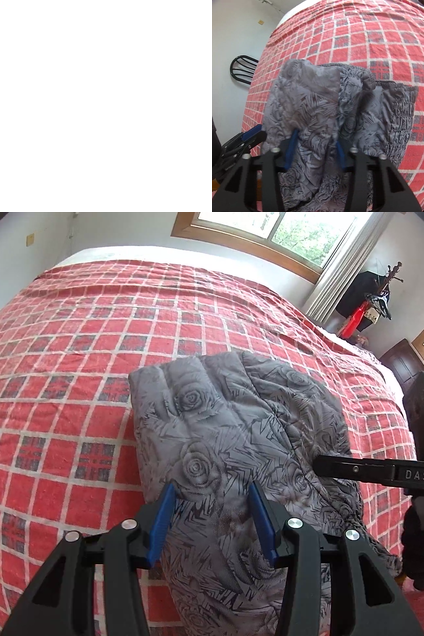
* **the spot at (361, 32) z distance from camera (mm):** 196
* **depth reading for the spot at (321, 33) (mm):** 280
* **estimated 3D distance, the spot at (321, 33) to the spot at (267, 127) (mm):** 331
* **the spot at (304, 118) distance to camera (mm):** 114
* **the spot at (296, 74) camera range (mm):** 124
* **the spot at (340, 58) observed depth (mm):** 219
